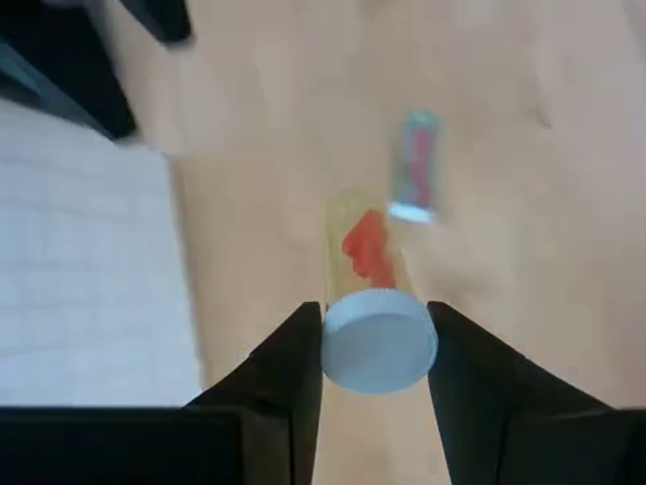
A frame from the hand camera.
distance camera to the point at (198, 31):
0.385 metres
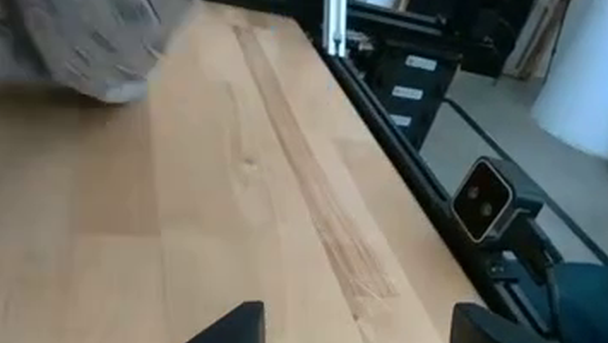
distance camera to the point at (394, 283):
0.319 metres
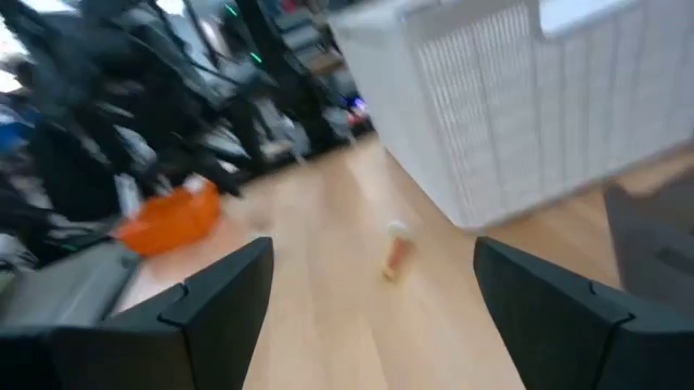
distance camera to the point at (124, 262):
0.593 metres
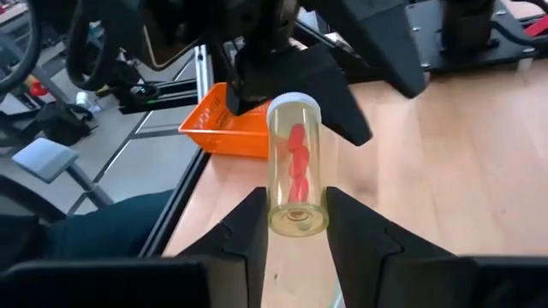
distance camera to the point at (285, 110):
0.113 metres
